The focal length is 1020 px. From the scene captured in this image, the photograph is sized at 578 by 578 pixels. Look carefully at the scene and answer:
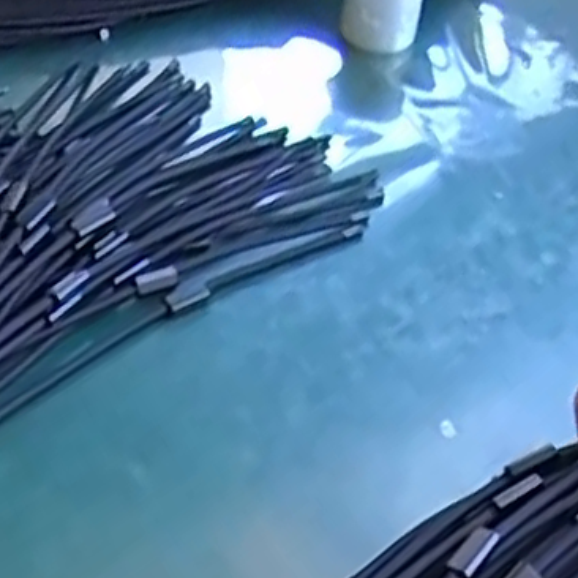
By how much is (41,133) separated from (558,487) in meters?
0.300

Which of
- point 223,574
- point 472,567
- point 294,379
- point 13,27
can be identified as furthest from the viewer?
point 13,27

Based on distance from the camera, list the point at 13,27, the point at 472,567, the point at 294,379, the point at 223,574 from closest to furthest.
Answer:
the point at 472,567 < the point at 223,574 < the point at 294,379 < the point at 13,27

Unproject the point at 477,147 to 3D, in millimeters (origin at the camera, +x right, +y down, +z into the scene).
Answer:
(99, -74, 533)

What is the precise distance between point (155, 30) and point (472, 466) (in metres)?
0.341

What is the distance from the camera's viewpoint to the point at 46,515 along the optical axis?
354 mm

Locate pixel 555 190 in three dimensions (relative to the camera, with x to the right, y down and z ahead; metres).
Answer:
(0.136, -0.050, 0.518)

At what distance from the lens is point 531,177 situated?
52.1cm

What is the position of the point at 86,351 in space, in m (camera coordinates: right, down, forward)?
(-0.080, 0.025, 0.403)

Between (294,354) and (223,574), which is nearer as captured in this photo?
(223,574)

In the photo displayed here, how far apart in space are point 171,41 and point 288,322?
0.799 feet

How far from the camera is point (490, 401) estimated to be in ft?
1.336

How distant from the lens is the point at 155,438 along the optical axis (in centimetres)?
38.4

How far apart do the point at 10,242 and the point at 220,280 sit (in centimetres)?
9.0

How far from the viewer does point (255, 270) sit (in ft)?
1.469

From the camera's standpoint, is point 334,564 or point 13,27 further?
point 13,27

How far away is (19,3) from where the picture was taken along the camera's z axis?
22.34 inches

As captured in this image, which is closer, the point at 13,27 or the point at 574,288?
the point at 574,288

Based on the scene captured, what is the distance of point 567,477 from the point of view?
0.343m

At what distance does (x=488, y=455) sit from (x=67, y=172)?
0.229 metres

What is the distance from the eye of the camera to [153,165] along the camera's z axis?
0.494m

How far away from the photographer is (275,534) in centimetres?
36.4

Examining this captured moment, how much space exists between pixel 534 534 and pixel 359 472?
7.5 centimetres
